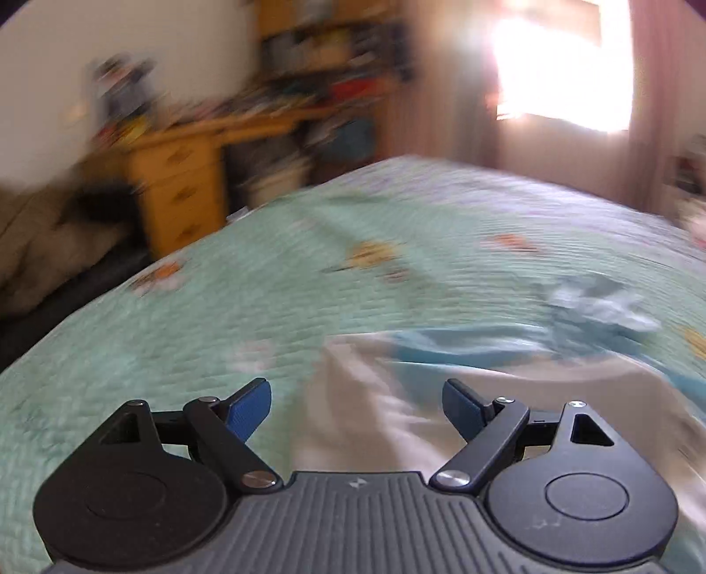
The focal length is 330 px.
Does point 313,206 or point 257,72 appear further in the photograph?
point 257,72

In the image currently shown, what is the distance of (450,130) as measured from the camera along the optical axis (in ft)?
6.155

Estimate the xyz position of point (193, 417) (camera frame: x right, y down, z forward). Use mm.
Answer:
(-46, 32, 82)

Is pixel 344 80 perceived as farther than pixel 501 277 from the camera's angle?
Yes

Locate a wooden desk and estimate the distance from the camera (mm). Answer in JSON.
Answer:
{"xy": [177, 190], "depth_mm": 1072}

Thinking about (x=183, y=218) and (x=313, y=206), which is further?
(x=183, y=218)

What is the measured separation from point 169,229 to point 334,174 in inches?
48.85

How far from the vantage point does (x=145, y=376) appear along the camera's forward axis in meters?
0.282

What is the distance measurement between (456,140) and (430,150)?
0.195 m

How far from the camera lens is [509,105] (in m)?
1.704

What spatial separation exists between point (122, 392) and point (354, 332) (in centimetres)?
25.6

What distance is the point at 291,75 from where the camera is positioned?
5.925ft

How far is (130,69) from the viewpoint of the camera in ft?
3.300

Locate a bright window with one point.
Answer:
(561, 66)

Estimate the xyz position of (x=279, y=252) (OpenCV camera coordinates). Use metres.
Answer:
(-0.124, -0.083, 0.514)

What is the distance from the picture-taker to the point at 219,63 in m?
1.546

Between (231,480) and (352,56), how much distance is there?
2.270m

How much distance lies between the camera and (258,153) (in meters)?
1.834

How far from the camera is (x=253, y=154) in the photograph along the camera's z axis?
181.1cm
